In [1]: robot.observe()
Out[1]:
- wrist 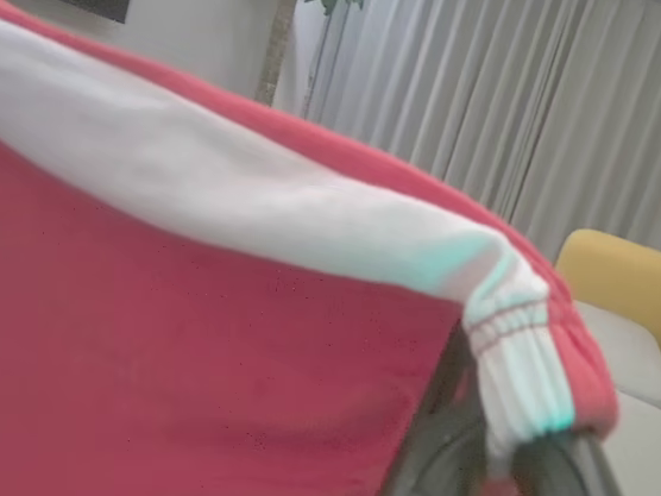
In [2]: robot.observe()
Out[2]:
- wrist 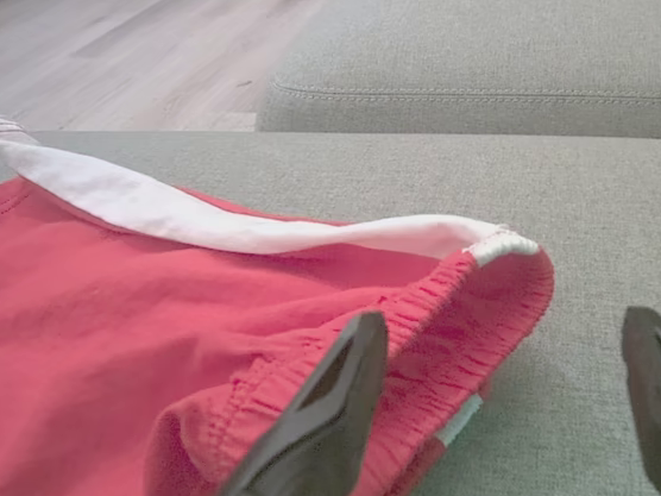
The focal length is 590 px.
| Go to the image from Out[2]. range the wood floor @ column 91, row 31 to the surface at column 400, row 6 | 1.6 meters |
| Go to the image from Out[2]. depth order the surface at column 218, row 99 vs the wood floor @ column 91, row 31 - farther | the wood floor @ column 91, row 31 |
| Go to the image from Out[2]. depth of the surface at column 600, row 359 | 0.2 meters |
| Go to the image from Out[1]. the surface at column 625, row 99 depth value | 3.2 meters |
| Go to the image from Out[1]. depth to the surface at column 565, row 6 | 3.4 meters |
